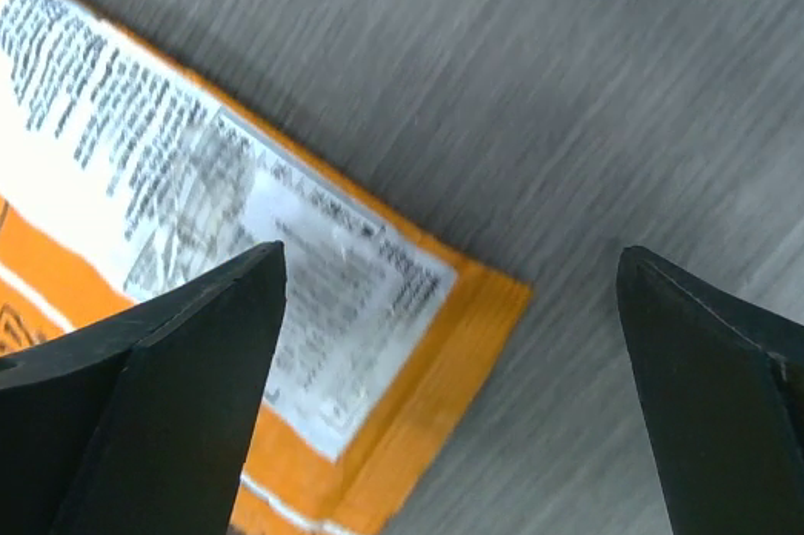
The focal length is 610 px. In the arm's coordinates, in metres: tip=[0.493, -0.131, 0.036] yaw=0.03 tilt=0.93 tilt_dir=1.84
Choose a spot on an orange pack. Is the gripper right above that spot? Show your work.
Orange pack: pixel (125, 176)
Where the gripper would land: (450, 258)
Offset right in the image ≈ -0.084 m
Offset up in the image ≈ 0.021 m
Image right, in the arm's axes = (cos(yaw), sin(yaw)) = (cos(0.03), sin(0.03)) = (1.000, 0.030)
Image up, in the arm's axes = (-sin(yaw), cos(yaw)) = (-0.030, 1.000)
Move = offset right × image right + offset up × image up = -0.084 × (1.000, 0.030) + 0.021 × (-0.030, 1.000) = (-0.085, 0.018) m
Goal = tip + move = (0.493, -0.131) + (-0.085, 0.018) = (0.408, -0.113) m
Distance to move = √((-0.085)² + 0.018²) = 0.087 m
Lined up (within 0.02 m)? 0.087 ≥ 0.02, so no
